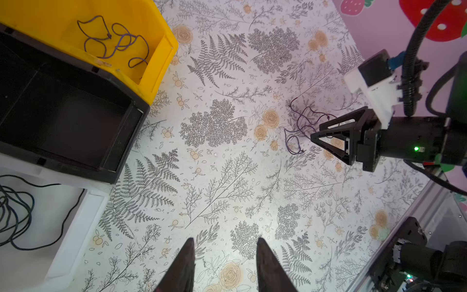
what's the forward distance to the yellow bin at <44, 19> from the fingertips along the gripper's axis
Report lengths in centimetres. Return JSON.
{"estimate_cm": 22.4}
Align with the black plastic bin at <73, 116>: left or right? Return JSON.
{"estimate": "left"}
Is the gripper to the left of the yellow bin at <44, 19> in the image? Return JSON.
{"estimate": false}
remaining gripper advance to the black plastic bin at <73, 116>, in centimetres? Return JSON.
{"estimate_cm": 18.9}
